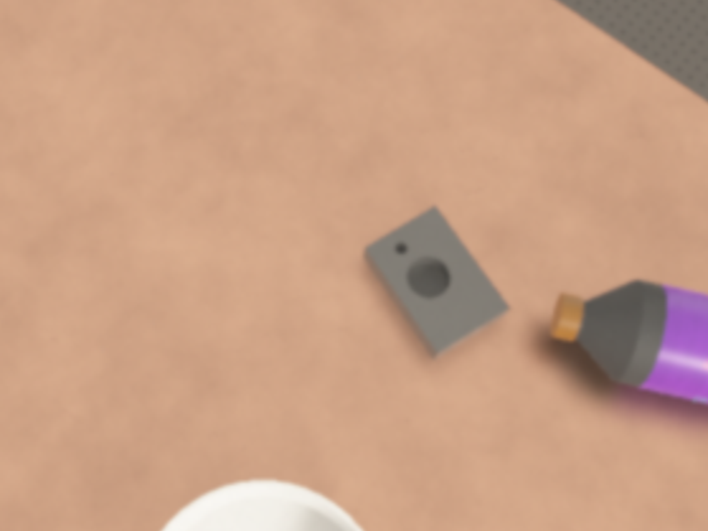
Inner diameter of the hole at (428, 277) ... 30 mm
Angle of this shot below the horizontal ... 71°
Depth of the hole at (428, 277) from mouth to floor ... 15 mm
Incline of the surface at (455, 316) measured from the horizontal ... 0°
